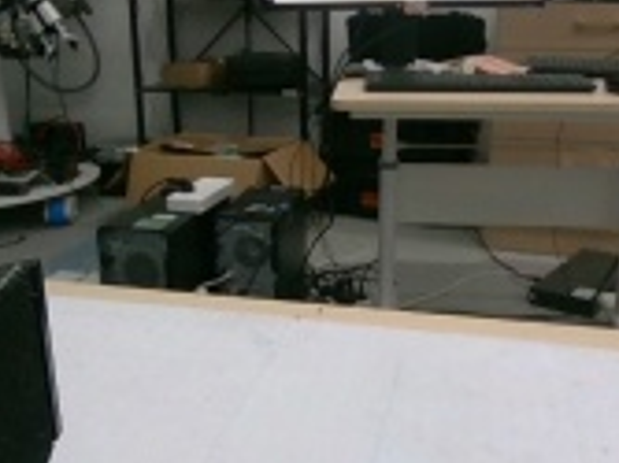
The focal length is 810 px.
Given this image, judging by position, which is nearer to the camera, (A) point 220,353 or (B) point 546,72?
(A) point 220,353

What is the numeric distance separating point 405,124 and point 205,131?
40.66 inches

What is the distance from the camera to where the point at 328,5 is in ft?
5.856

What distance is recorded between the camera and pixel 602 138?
2404 mm

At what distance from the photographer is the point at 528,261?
258.5 cm

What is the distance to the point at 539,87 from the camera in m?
1.549

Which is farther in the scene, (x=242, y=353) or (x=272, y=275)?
(x=272, y=275)

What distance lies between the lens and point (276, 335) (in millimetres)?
481

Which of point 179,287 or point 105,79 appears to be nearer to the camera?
point 179,287

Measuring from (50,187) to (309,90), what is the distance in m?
1.058

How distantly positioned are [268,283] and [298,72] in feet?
4.840

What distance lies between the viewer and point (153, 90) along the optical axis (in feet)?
10.741

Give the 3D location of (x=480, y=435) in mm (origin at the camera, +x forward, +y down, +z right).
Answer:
(371, 94, 79)

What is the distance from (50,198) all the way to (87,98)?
0.761m

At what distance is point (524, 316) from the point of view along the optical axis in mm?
2165

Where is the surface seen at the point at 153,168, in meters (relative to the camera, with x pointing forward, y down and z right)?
(2.728, -0.212, -0.527)

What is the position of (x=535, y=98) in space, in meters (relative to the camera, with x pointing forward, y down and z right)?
(1.430, -0.234, 0.397)

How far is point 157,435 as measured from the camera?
0.371m

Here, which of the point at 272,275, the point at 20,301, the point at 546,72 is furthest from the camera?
the point at 272,275

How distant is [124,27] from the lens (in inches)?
135.42

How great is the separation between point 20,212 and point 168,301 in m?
2.731

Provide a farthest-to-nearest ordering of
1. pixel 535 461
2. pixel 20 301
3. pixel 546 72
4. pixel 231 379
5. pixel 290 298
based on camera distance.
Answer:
pixel 290 298 → pixel 546 72 → pixel 231 379 → pixel 535 461 → pixel 20 301

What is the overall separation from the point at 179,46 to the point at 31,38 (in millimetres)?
704
